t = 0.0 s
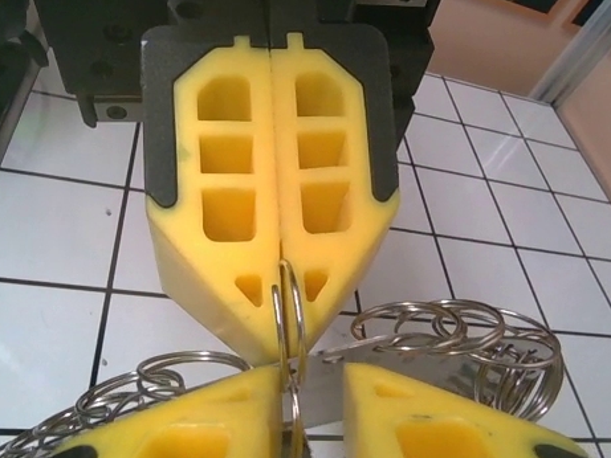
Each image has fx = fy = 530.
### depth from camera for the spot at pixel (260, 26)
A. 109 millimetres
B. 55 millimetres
A. 109 millimetres

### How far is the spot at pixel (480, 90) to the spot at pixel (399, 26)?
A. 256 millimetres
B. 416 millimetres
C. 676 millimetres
C. 676 millimetres

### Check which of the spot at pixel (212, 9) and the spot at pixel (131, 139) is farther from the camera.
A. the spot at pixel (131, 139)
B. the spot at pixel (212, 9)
A. the spot at pixel (131, 139)

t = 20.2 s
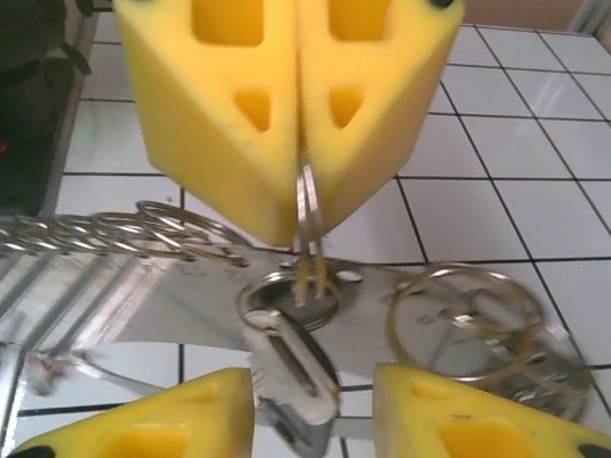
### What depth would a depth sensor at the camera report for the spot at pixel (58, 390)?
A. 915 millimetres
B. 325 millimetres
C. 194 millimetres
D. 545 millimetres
B. 325 millimetres

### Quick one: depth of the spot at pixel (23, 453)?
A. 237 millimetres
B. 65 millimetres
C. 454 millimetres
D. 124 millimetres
B. 65 millimetres

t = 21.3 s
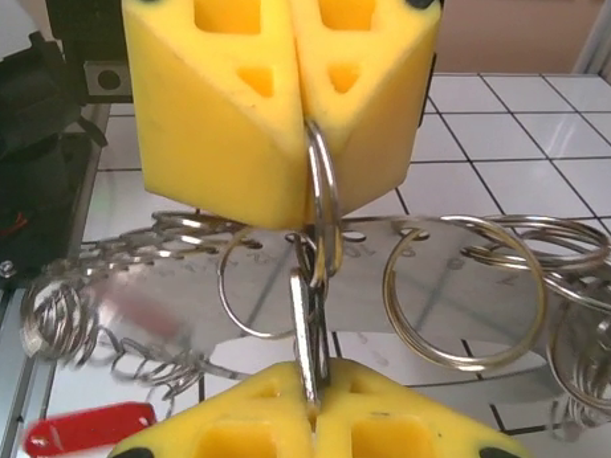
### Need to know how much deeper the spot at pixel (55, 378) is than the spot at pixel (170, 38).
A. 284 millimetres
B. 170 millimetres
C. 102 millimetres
A. 284 millimetres

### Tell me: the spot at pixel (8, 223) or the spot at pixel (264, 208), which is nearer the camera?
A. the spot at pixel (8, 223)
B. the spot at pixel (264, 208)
B. the spot at pixel (264, 208)

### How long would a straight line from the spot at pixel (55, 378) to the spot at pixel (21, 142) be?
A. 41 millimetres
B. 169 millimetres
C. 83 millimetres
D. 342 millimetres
B. 169 millimetres

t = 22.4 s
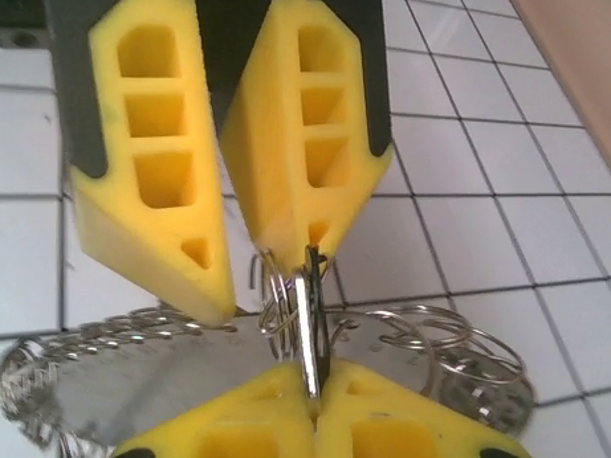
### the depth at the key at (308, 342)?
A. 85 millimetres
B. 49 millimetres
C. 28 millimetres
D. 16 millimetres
A. 85 millimetres

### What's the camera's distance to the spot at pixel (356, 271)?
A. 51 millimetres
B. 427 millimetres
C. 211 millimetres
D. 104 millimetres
B. 427 millimetres

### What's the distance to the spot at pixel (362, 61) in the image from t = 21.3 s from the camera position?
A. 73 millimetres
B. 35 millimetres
A. 73 millimetres

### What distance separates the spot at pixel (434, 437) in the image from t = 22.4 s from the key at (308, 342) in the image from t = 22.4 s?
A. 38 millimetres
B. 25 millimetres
B. 25 millimetres

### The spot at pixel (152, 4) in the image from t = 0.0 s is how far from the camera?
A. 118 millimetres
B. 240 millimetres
A. 118 millimetres

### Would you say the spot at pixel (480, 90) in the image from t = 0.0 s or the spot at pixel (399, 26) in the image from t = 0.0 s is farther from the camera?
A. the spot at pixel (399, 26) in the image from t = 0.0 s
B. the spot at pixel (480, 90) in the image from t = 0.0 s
B. the spot at pixel (480, 90) in the image from t = 0.0 s

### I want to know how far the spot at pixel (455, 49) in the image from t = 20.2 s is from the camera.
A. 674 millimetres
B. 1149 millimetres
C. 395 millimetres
A. 674 millimetres

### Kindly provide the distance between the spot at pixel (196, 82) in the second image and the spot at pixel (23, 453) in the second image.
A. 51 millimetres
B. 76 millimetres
A. 51 millimetres

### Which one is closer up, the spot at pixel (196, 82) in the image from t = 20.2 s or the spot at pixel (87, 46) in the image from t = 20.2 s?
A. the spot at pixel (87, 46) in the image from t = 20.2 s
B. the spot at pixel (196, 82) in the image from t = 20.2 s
B. the spot at pixel (196, 82) in the image from t = 20.2 s

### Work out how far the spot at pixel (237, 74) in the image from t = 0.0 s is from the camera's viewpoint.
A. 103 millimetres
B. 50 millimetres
A. 103 millimetres

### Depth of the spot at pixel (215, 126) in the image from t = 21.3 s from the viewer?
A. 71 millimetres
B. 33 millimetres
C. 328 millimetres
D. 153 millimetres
A. 71 millimetres

